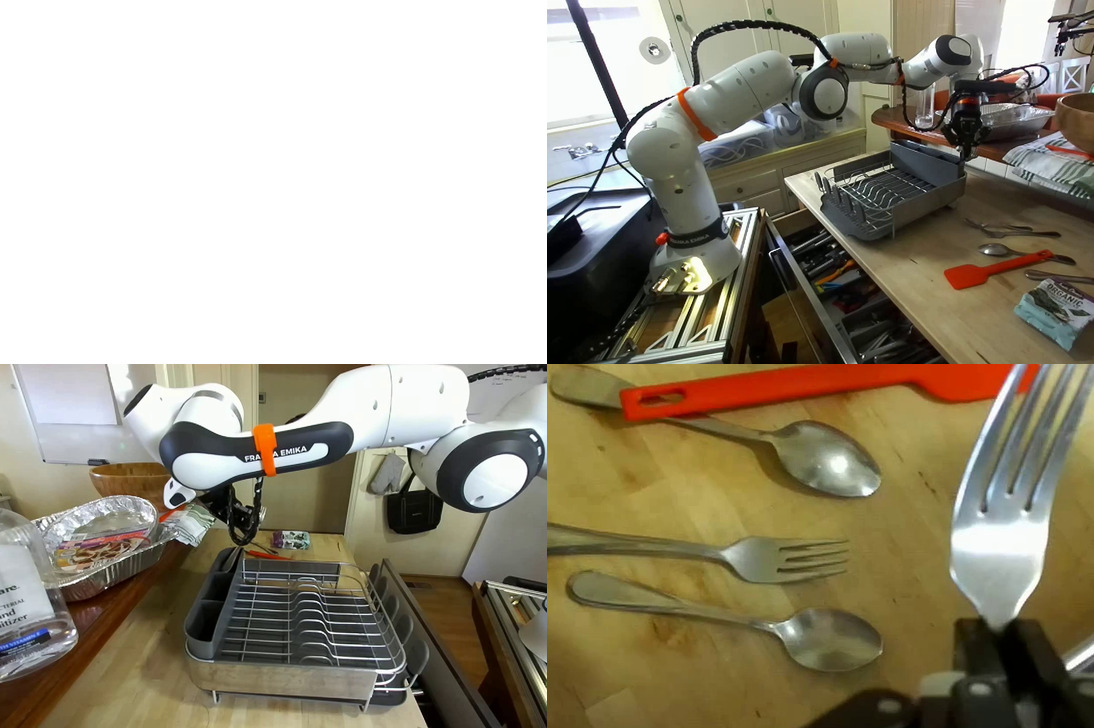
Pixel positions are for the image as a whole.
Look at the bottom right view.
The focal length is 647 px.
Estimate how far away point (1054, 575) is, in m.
0.389
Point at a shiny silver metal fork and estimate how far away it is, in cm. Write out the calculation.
Pixel: (1001, 562)
Edges: (966, 465), (1055, 491)
Apparent span = sqrt((1055 - 966)^2 + (491 - 465)^2) = 93 px
True span ≈ 2.3 cm
Distance from the camera = focal length * true span / apparent span = 647 * 2.3 / 93 = 16.0 cm
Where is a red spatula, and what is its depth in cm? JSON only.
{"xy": [827, 374], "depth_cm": 39.1}
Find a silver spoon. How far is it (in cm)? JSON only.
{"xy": [826, 637], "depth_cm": 34.3}
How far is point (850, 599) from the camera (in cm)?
36.6
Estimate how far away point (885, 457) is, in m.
0.393
